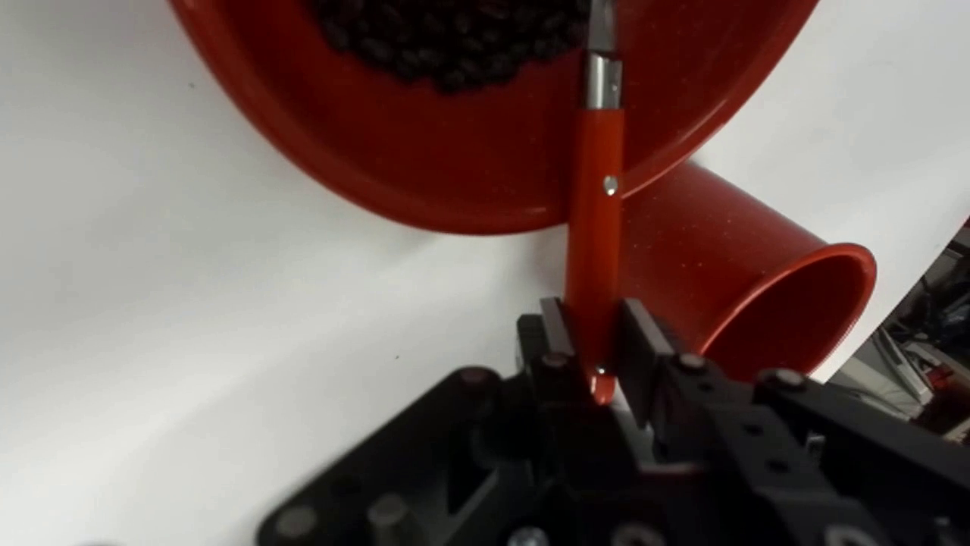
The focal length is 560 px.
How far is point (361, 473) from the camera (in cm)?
9.1
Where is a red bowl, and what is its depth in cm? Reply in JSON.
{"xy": [452, 164], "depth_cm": 15.1}
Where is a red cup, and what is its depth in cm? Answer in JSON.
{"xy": [743, 289], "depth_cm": 18.0}
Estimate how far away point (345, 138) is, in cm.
13.0
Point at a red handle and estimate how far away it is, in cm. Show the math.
Position in the image: (597, 183)
Opposite edges: (567, 254), (619, 256)
Span in pixels = sqrt((619 - 567)^2 + (256 - 254)^2) = 52 px
Actual span ≈ 1.4 cm
Depth = focal length * actual span / span in pixels = 560 * 1.4 / 52 = 15.1 cm
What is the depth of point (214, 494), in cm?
24.3
